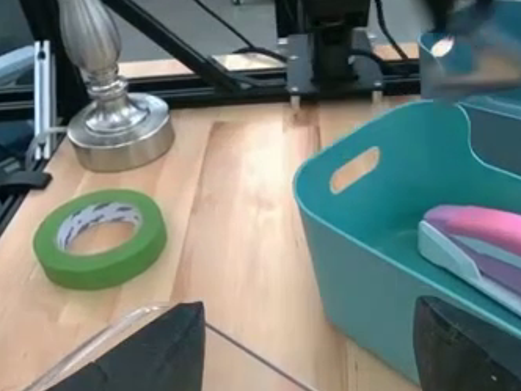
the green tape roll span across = 0.11 m
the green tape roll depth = 0.44 m
